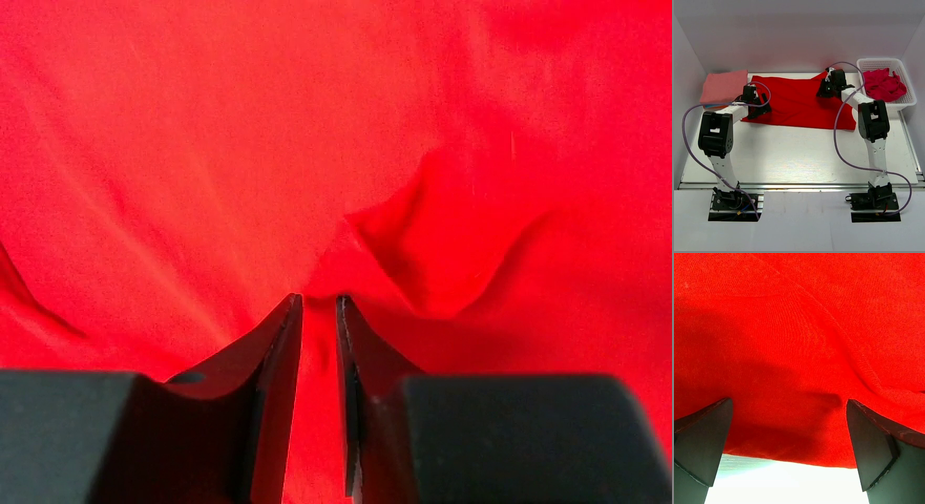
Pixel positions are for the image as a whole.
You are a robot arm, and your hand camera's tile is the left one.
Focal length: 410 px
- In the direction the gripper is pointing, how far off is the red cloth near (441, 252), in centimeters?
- Around 2.1 cm forward.
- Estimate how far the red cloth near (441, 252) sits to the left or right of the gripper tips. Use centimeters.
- 4.7 cm to the right or so.
